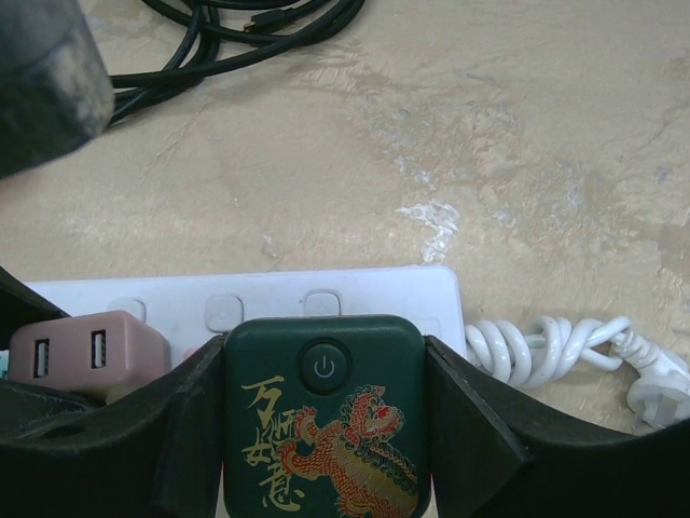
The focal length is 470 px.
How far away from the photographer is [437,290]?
207mm

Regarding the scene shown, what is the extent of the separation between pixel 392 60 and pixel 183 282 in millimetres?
179

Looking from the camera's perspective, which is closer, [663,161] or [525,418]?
[525,418]

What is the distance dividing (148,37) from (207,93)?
54 mm

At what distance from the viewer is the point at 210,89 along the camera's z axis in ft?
0.870

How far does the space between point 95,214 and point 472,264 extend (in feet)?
0.646

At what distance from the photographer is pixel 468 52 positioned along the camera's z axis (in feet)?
0.929

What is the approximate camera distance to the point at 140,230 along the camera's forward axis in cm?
23.8

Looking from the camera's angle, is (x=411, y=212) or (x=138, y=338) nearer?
(x=138, y=338)

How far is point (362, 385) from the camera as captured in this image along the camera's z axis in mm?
124

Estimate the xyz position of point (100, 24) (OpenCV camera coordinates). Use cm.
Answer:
(-14.5, -13.9, 27.4)

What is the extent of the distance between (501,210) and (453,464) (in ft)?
0.572

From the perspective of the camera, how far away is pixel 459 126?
267 millimetres

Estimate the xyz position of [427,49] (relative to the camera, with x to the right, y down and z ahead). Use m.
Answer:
(0.049, -0.125, 0.282)

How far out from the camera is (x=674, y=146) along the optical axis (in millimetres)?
272

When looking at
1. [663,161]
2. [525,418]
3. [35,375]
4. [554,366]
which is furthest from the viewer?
[663,161]

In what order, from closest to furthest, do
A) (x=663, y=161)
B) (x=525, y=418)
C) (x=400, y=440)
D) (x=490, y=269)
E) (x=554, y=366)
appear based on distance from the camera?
(x=525, y=418), (x=400, y=440), (x=554, y=366), (x=490, y=269), (x=663, y=161)

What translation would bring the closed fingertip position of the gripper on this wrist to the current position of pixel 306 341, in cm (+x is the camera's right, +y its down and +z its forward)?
(-0.5, -0.6, -2.2)

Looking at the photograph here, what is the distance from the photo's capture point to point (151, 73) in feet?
0.791

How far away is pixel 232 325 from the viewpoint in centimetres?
19.3

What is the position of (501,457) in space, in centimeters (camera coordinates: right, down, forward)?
(2.5, 3.2, 7.6)

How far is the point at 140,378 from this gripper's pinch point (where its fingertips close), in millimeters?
63

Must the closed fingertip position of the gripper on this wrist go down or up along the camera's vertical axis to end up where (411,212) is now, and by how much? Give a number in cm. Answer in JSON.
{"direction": "up", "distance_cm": 5.3}

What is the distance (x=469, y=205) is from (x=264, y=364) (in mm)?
165

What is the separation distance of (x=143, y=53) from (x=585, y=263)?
0.273 metres

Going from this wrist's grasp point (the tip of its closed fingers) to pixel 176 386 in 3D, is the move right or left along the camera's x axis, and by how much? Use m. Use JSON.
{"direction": "left", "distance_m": 0.030}

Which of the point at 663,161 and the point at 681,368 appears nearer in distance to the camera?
the point at 681,368
